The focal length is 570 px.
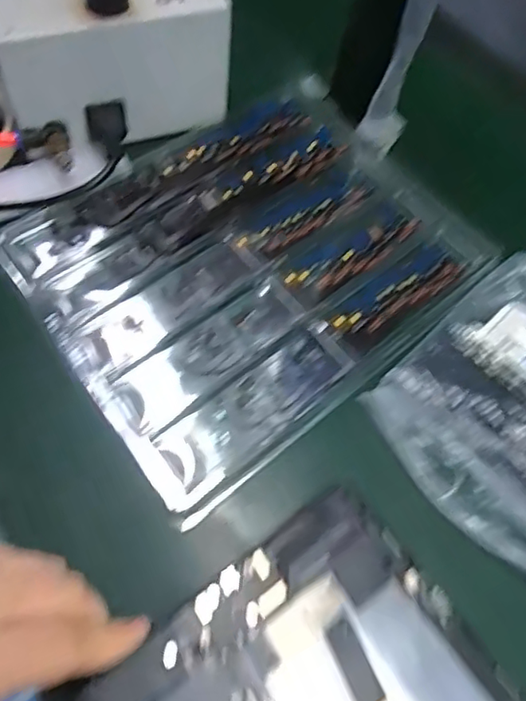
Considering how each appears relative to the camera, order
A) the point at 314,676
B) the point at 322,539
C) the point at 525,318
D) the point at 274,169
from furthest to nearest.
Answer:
the point at 274,169 > the point at 525,318 > the point at 322,539 > the point at 314,676

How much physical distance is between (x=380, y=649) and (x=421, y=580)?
0.04m

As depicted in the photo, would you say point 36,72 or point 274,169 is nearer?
point 36,72

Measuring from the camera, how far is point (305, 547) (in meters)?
0.28

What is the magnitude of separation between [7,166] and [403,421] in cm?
32.2

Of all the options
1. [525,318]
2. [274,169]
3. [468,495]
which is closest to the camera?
[468,495]

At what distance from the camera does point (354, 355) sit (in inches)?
14.02

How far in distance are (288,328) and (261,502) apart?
0.10 metres

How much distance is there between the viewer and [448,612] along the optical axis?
276 millimetres

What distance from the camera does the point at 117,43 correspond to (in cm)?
34.5

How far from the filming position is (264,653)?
0.851 ft

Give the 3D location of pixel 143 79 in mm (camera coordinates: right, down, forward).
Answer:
(-85, -193, 378)

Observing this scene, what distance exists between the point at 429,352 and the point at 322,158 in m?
0.17

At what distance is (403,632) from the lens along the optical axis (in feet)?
0.89

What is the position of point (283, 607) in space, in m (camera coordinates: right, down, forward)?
(0.008, 0.108, 0.268)

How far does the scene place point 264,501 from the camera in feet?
1.06

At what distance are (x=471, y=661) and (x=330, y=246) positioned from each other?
0.24 metres

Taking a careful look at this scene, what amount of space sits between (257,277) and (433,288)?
120 millimetres

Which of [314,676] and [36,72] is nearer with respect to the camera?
[314,676]

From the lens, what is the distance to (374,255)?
1.301ft

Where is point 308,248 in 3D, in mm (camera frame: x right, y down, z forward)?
(31, -71, 390)

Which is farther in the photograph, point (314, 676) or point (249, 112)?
point (249, 112)

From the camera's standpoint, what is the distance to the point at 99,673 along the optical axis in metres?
0.24
